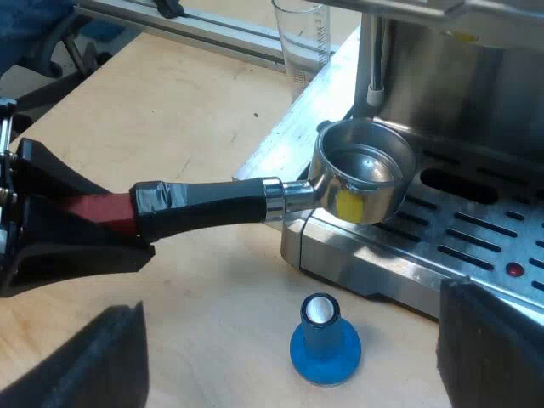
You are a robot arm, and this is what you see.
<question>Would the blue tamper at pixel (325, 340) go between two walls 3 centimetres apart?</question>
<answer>no</answer>
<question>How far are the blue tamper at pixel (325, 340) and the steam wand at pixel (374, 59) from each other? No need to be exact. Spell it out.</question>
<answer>twenty centimetres</answer>
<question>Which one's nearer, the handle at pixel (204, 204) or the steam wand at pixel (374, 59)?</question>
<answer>the handle</answer>
